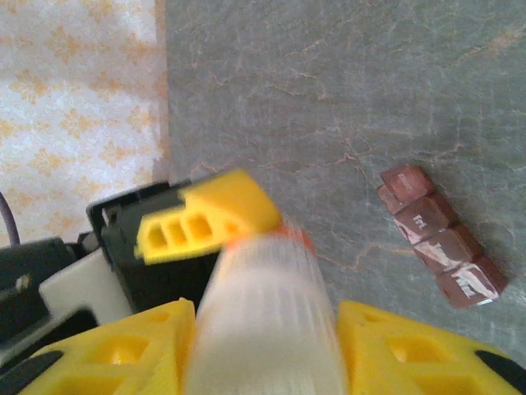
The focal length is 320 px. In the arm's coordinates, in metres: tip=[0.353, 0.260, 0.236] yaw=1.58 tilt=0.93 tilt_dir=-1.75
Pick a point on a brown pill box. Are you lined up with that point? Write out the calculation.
Brown pill box: pixel (452, 247)
Going straight down, the gripper lands at: (517, 188)
Offset right in the picture ≈ -0.025 m
Offset up in the picture ≈ -0.048 m
Picture right, in the arm's axes = (cos(yaw), sin(yaw)) = (cos(1.58), sin(1.58)) = (-0.009, 1.000)
Picture up, in the arm's axes = (-sin(yaw), cos(yaw)) = (-1.000, -0.009)
Move = offset right × picture right + offset up × picture up = -0.025 × (-0.009, 1.000) + (-0.048) × (-1.000, -0.009) = (0.048, -0.025) m
New position = tip + move = (0.353, 0.260) + (0.048, -0.025) = (0.401, 0.235) m
Distance to move = √(0.048² + (-0.025)²) = 0.054 m
Lined up (within 0.02 m)? 0.054 ≥ 0.02, so no
